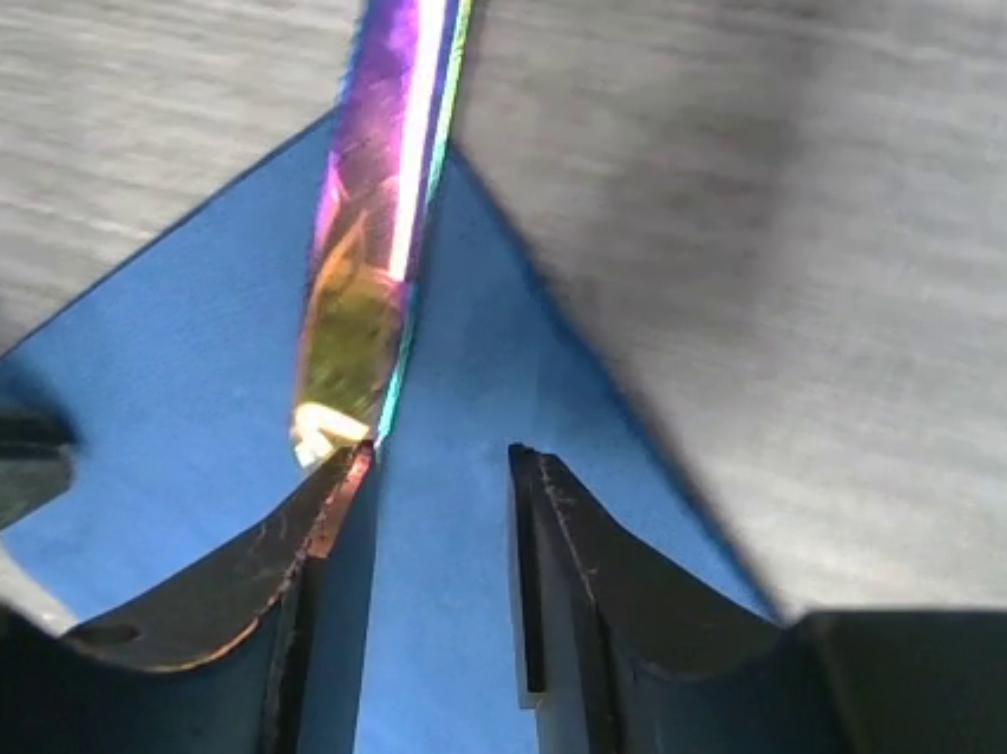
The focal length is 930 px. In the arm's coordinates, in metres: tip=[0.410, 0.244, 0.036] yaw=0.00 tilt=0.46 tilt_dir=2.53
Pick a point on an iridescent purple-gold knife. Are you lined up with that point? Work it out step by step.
Iridescent purple-gold knife: pixel (391, 133)
Going straight down, the gripper lands at: (481, 409)
Offset right in the image ≈ -0.012 m
Offset up in the image ≈ 0.052 m
Image right, in the arm's axes = (cos(yaw), sin(yaw)) = (cos(0.00), sin(0.00)) = (1.000, 0.000)
Image up, in the arm's axes = (-sin(yaw), cos(yaw)) = (0.000, 1.000)
Move = offset right × image right + offset up × image up = -0.012 × (1.000, 0.000) + 0.052 × (0.000, 1.000) = (-0.012, 0.052) m
Goal = tip + move = (0.410, 0.244) + (-0.012, 0.052) = (0.398, 0.296) m
Length of the move = √((-0.012)² + 0.052²) = 0.053 m
Lined up (within 0.02 m)? 0.053 ≥ 0.02, so no
